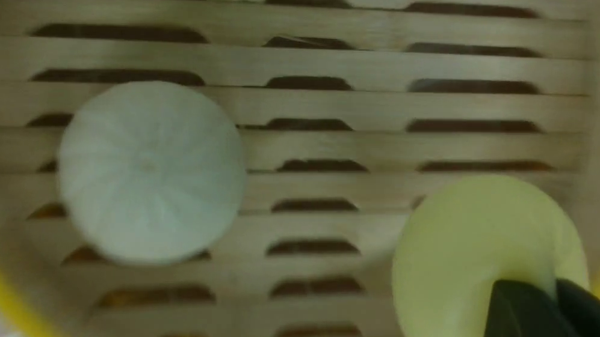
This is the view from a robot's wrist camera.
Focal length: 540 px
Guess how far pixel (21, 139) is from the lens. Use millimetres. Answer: Around 181mm.
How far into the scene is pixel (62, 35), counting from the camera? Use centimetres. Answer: Around 18.4cm.
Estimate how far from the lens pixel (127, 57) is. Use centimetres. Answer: Around 18.8cm.
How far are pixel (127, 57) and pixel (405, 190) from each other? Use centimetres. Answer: Around 10.9cm.
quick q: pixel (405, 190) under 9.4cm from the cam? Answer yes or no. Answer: No.
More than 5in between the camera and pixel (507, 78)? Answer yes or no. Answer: Yes.
